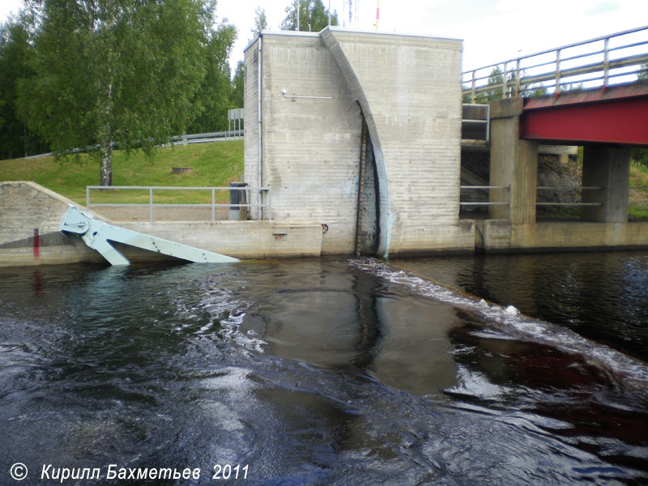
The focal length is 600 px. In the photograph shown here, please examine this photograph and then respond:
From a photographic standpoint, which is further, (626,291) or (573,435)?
(626,291)

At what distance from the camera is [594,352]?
30.0ft

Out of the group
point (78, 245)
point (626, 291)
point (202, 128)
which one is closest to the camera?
point (626, 291)

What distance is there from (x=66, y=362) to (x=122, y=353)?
0.79 m

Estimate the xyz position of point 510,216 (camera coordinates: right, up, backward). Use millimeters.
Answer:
(6254, 882, -19969)

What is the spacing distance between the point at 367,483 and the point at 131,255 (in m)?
13.0

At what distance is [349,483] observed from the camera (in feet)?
17.6

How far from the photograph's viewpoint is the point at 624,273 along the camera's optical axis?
643 inches

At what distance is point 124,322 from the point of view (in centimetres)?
1062

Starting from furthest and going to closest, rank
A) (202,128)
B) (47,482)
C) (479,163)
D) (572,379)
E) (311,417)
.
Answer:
(202,128) > (479,163) > (572,379) > (311,417) > (47,482)

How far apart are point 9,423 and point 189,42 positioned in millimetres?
29420

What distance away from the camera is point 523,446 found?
19.7 ft

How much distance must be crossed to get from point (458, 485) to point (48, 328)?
25.2ft

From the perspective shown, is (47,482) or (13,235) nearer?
(47,482)

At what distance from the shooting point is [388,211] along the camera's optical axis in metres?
18.1

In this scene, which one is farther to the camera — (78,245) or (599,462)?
(78,245)

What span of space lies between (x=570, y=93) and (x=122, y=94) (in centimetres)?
1934

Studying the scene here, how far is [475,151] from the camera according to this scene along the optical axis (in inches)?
920

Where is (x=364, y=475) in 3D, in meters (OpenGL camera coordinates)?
(0.38, -2.13, -5.48)

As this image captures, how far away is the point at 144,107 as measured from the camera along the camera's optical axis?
27.2 metres

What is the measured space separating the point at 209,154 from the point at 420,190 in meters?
22.6

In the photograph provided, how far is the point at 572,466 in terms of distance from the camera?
18.5 feet

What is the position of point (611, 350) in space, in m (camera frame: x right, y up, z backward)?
(4.47, -1.67, -9.29)
